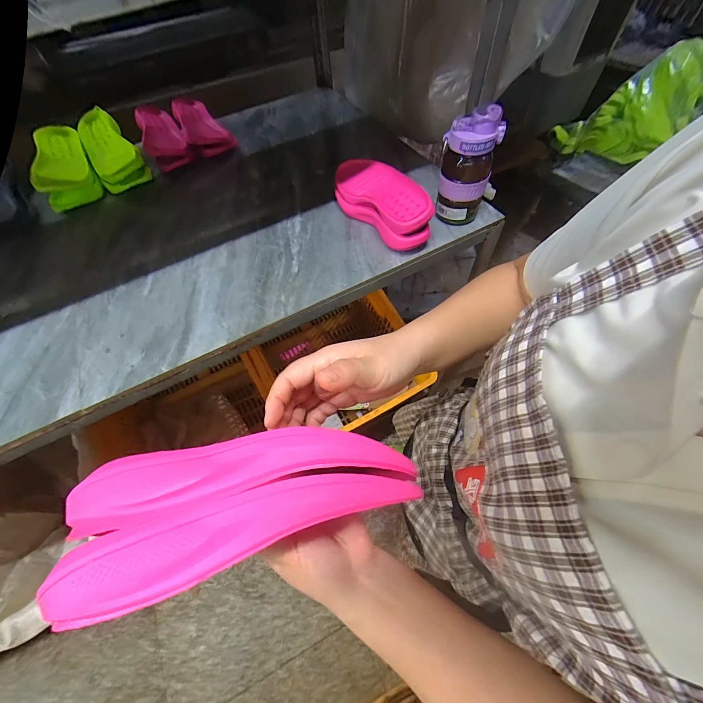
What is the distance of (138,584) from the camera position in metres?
0.18

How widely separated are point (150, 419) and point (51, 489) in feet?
1.14

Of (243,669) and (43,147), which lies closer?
(43,147)

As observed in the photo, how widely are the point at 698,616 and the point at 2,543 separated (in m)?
1.44

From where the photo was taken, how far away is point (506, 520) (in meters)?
0.20

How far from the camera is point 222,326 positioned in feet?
1.75

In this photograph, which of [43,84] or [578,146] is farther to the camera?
[578,146]

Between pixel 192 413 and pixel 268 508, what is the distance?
44.51 inches

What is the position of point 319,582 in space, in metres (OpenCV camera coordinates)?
(-0.023, 0.169, 0.234)

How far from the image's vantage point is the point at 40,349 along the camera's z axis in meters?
0.54

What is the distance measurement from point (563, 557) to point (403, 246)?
19.75 inches

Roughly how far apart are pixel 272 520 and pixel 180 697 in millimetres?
1374

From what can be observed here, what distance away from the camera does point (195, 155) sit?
0.80 meters

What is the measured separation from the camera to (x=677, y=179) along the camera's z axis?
0.17 metres

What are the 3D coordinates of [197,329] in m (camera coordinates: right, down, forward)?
(-0.259, -0.038, 0.536)

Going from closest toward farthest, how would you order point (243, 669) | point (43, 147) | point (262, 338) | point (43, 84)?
1. point (262, 338)
2. point (43, 147)
3. point (243, 669)
4. point (43, 84)

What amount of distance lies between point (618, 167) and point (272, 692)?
284.6 cm

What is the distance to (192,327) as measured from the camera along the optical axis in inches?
21.24

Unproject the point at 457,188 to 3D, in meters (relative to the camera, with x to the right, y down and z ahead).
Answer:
(0.183, -0.282, 0.553)

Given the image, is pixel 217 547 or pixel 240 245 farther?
pixel 240 245

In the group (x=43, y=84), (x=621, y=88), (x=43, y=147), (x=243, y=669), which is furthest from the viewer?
(x=621, y=88)

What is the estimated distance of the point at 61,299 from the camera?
2.433 ft

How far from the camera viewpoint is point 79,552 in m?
0.19
